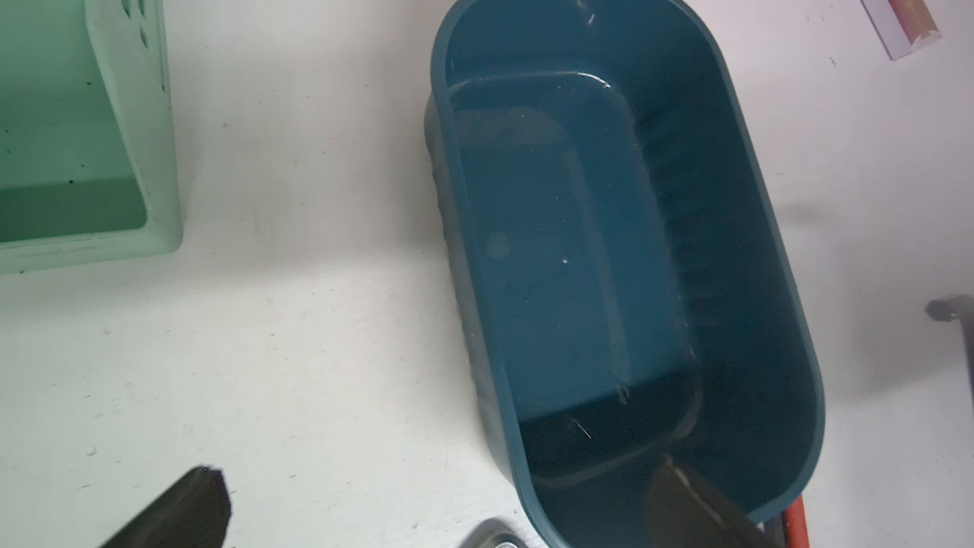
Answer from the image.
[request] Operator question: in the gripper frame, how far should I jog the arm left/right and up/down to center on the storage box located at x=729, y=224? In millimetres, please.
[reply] right 161 mm, then down 21 mm
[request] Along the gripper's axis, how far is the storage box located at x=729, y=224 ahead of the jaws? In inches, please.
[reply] roughly 6.4 in
